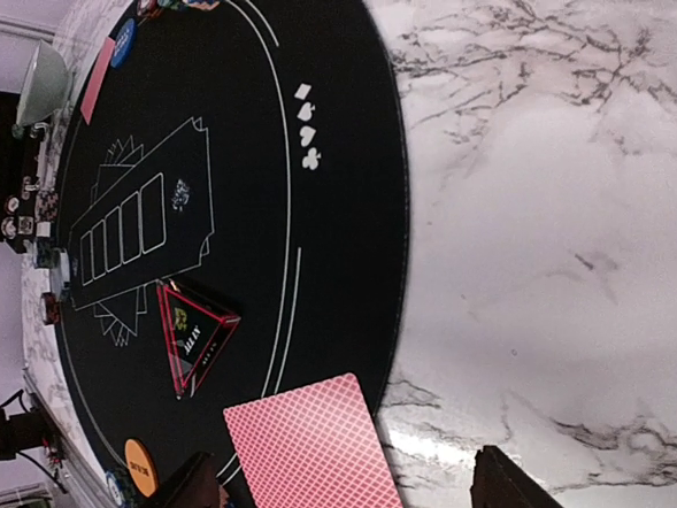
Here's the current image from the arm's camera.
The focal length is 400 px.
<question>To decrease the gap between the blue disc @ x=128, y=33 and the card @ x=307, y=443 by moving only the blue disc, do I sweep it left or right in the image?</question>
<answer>right</answer>
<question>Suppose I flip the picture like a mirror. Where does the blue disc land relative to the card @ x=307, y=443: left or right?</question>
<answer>right</answer>
